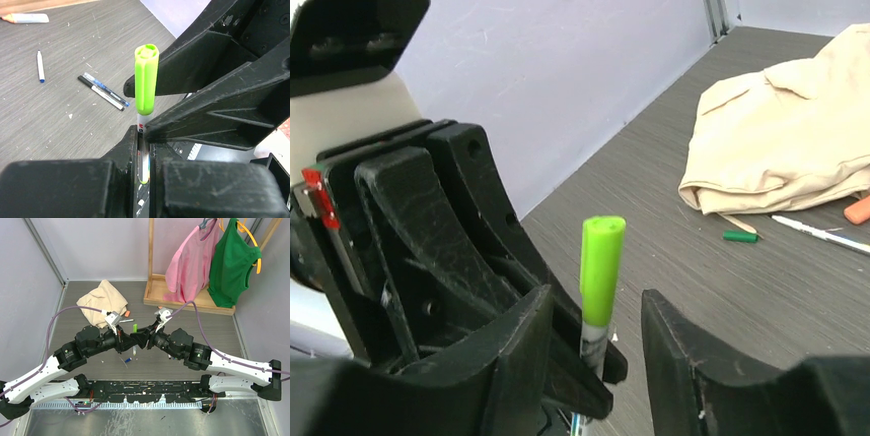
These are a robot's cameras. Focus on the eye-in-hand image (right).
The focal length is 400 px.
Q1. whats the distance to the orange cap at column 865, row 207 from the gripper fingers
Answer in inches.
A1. 16.9 in

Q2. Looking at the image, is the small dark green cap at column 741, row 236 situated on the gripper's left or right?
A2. Right

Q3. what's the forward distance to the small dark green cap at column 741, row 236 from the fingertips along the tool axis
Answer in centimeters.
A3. 25.5 cm

